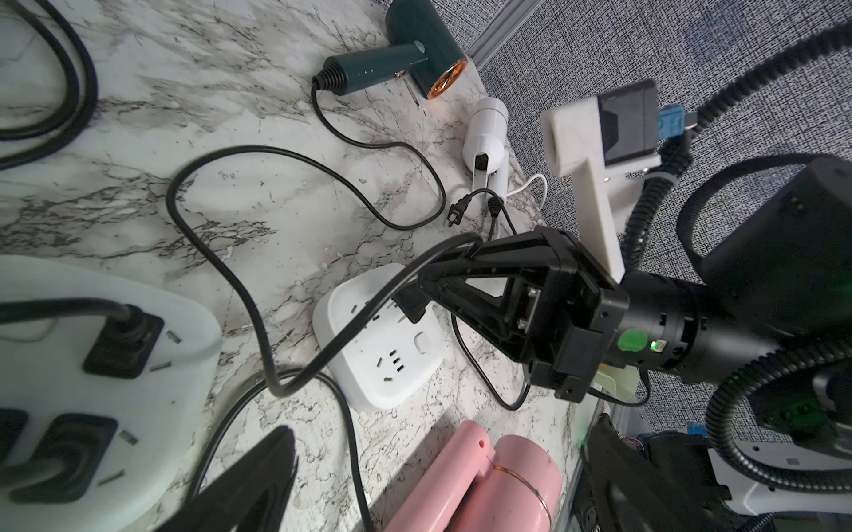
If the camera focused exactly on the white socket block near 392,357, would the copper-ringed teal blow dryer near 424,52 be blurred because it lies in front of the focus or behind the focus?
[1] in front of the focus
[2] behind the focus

2

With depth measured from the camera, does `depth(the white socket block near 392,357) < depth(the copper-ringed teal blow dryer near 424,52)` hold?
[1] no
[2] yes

2

